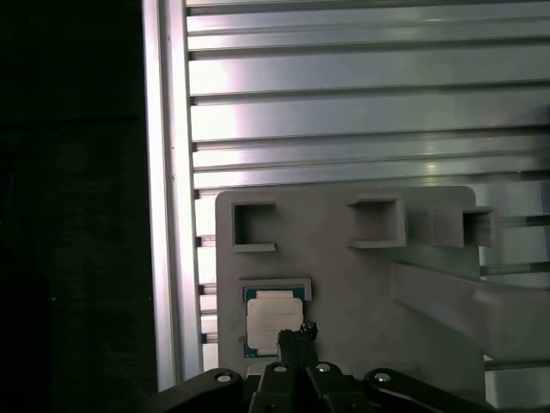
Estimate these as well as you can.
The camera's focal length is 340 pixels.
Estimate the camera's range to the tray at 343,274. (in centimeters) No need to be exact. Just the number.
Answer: 28
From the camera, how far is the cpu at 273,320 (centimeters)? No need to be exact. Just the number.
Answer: 26
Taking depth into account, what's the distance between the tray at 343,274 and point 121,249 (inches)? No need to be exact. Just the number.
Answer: 39
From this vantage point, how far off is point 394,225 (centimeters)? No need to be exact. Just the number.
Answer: 25
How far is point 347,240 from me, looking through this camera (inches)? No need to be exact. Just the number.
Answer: 11
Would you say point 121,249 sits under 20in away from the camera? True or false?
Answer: False
